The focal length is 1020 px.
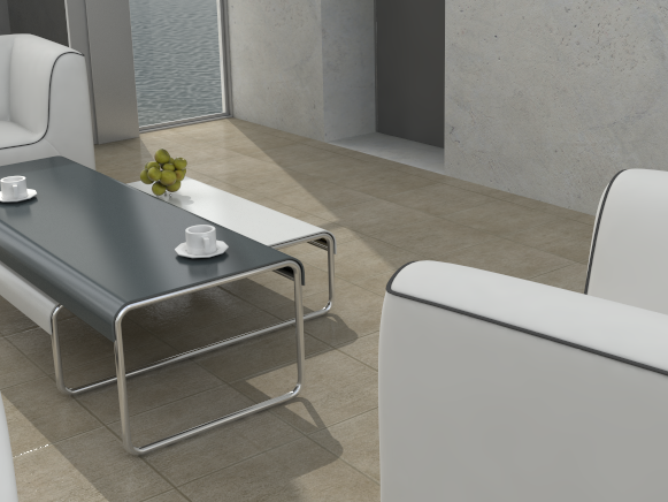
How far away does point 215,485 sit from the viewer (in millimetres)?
2280

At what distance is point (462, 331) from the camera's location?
143 cm

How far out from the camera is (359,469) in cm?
233

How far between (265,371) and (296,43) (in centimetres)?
292

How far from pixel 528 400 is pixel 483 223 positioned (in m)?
2.63

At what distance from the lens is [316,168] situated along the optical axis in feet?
15.9

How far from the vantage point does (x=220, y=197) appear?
3433mm

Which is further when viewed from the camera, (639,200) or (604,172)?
(604,172)

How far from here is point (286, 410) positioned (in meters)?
2.60

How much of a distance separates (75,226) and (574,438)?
5.89 ft

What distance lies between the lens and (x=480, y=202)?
168 inches

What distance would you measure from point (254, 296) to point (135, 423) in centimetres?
86

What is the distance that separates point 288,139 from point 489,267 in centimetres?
215

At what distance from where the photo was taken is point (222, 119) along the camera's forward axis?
5.98m

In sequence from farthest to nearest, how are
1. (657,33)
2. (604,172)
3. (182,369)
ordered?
(604,172)
(657,33)
(182,369)

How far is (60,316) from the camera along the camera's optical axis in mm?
3201

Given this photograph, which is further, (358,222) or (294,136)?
(294,136)

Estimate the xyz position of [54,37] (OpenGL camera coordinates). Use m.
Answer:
(-1.45, 1.10, -5.16)

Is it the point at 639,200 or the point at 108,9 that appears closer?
the point at 639,200

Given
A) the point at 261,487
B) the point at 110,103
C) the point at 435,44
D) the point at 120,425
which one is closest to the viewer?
the point at 261,487

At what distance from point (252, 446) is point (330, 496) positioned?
0.28 metres

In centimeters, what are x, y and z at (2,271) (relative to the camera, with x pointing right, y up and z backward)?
(-93, -6, -285)

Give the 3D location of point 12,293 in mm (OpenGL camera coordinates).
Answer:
(-884, -115, -2772)
